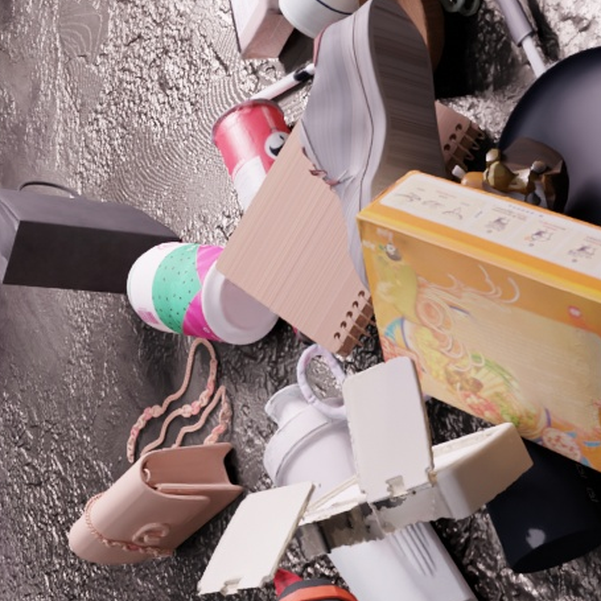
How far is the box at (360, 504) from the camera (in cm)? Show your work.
Opposite edges: (202, 574), (531, 462)
True size ≈ 21.3 cm
Size in pixels = √((531 - 202)² + (574 - 462)²) = 348 px
Focal length ≈ 1210 px
Distance from the camera = focal length · true size / size in pixels = 1210 · 21.3 / 348 = 74.1 cm
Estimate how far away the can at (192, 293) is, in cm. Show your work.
Opposite edges: (126, 285), (277, 316)
True size ≈ 14.7 cm
Size in pixels = √((277 - 126)² + (316 - 285)²) = 154 px
Distance from the camera = focal length · true size / size in pixels = 1210 · 14.7 / 154 = 115.5 cm
